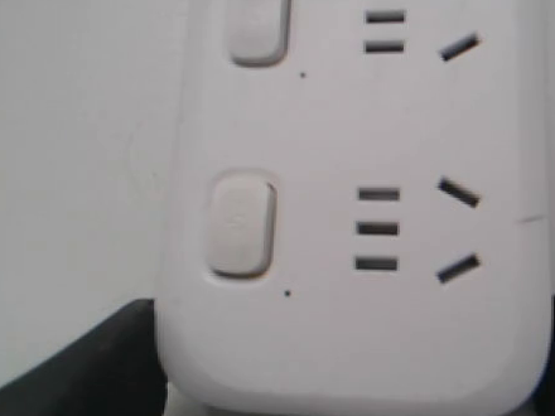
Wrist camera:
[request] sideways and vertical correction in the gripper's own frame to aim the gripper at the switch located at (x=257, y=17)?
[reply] It's 19mm left and 63mm up.
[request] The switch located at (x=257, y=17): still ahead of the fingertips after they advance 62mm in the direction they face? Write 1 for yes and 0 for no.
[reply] 0
